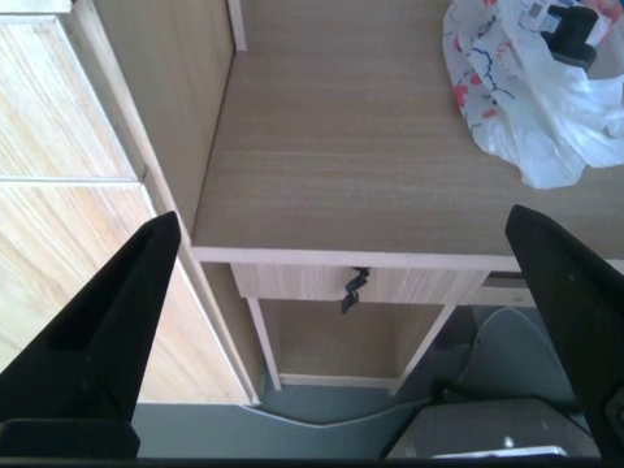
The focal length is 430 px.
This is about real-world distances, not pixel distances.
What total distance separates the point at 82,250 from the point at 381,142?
0.34m

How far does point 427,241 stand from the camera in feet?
1.38

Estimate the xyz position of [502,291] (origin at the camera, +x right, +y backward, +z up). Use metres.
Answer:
(0.230, -0.517, -0.070)

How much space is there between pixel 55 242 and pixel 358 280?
0.29 meters

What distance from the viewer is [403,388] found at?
102.2 cm

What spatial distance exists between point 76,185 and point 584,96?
418 mm

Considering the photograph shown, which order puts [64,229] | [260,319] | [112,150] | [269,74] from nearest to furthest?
[112,150]
[64,229]
[269,74]
[260,319]

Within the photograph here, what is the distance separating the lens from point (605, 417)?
0.09 meters

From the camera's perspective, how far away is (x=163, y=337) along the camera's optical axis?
1.884ft

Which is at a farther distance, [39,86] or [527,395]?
[527,395]

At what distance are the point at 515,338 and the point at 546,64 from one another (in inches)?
33.98

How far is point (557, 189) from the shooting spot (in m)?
0.47

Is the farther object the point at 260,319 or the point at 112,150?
the point at 260,319

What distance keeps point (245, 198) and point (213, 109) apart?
0.13 meters

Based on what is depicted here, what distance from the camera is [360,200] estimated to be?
1.470 feet

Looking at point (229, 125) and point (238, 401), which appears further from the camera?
point (238, 401)

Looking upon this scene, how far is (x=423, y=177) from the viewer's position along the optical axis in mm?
469

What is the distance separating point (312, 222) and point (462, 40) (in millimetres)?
310

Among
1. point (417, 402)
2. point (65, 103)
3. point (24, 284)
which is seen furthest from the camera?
point (417, 402)

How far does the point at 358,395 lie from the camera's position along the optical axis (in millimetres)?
1013

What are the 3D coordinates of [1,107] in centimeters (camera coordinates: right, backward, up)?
(-18.7, -24.9, 7.6)

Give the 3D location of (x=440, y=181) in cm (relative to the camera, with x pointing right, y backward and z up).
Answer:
(13.9, -46.7, 5.7)

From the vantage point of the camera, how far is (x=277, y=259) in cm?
41.9
